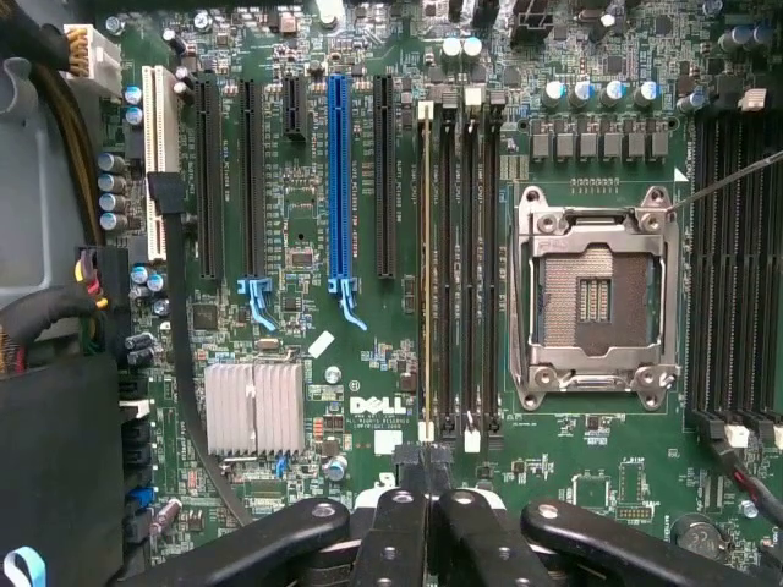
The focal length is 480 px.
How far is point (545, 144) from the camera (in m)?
0.21
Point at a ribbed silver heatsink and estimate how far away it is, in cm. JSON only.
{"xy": [252, 409], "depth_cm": 22.3}
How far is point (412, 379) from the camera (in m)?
0.23
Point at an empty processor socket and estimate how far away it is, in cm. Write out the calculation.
Position in the image: (597, 296)
Endpoints: (593, 390), (595, 207)
Size in the image = sqrt((595 - 593)^2 + (390 - 207)^2) = 183 px
True size: about 8.3 cm
Depth = focal length * true size / size in the image = 480 * 8.3 / 183 = 21.8 cm
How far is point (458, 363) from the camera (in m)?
0.22
